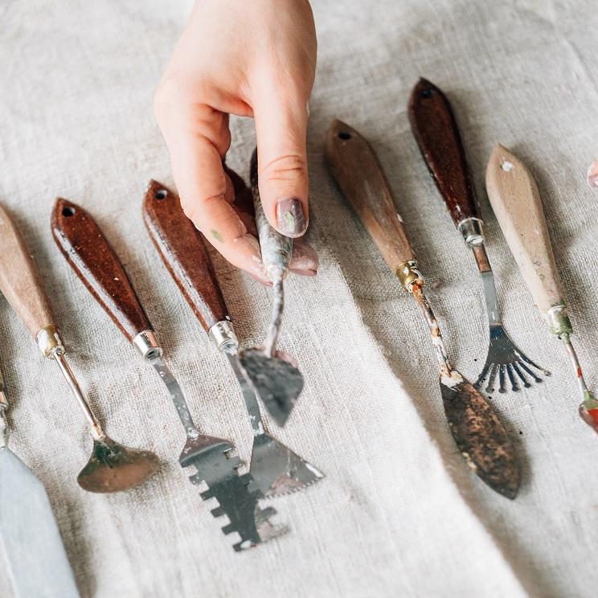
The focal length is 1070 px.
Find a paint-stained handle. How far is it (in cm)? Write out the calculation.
Pixel: (523, 225)
Edges: (498, 145), (550, 308)
Span in pixels = sqrt((550 - 498)^2 + (308 - 145)^2) = 171 px
Actual span ≈ 9.1 cm
Depth = focal length * actual span / span in pixels = 1070 * 9.1 / 171 = 56.9 cm
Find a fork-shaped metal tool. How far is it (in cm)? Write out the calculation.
Pixel: (141, 334)
Edges: (60, 198), (260, 540)
Span in pixels = sqrt((260 - 60)^2 + (540 - 198)^2) = 396 px
Actual span ≈ 20.2 cm
Depth = focal length * actual span / span in pixels = 1070 * 20.2 / 396 = 54.6 cm
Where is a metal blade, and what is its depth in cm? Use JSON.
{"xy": [32, 542], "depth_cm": 50.1}
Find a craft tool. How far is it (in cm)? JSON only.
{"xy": [8, 474], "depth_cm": 51.7}
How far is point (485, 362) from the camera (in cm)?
54.4
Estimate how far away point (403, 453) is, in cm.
52.0
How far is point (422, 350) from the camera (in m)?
0.553
